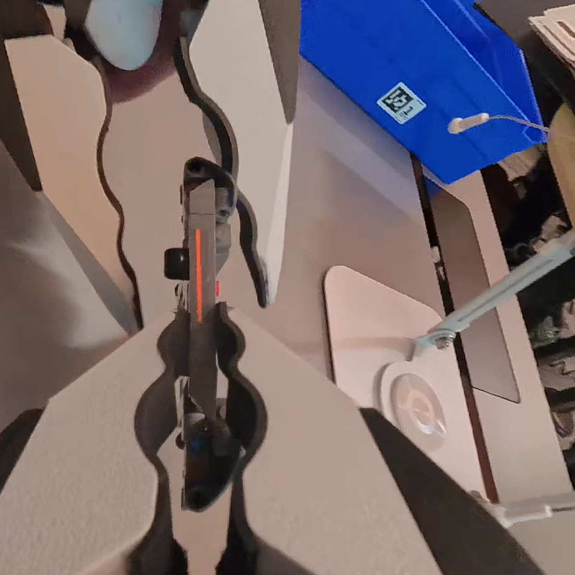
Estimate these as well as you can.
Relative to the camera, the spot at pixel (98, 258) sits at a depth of 16.3 cm.
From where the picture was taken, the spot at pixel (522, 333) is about 64.2 cm away.
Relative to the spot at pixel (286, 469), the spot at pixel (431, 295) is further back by 43.6 cm.
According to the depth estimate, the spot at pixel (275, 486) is 7.6 cm from the camera.
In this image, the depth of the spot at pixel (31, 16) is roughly 14.2 cm.
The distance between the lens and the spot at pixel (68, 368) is 22.3 cm.
